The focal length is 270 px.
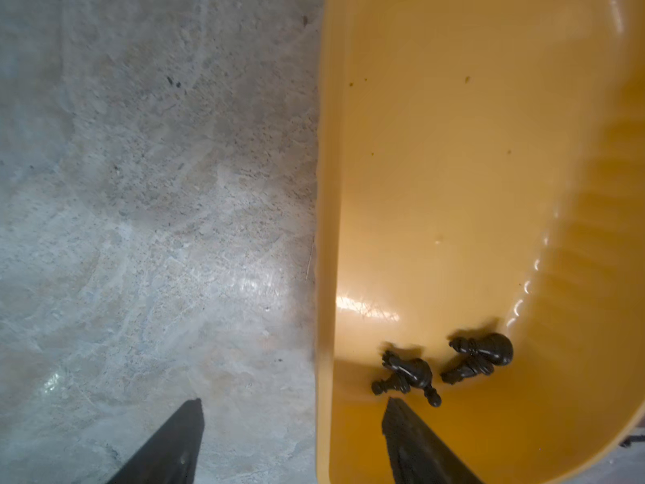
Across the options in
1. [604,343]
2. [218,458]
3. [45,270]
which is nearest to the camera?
[45,270]

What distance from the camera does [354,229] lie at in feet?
0.477

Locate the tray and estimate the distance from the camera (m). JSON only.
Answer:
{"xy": [465, 167], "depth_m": 0.147}

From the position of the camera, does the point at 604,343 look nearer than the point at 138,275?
No

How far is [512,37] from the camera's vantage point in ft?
0.427

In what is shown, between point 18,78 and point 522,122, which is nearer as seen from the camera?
point 18,78

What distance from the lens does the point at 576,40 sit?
0.137 metres

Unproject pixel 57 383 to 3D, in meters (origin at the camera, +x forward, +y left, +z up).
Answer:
(0.142, 0.161, -0.080)

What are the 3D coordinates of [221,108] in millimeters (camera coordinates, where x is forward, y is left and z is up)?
(114, 44, 53)

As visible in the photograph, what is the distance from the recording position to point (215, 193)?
12.5 centimetres

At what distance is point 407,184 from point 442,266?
5.5 cm

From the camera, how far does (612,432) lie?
0.499ft

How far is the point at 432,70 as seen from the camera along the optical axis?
0.127 metres

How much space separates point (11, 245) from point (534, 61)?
254 mm

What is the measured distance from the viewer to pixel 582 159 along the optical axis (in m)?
0.157

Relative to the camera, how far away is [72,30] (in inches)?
3.76
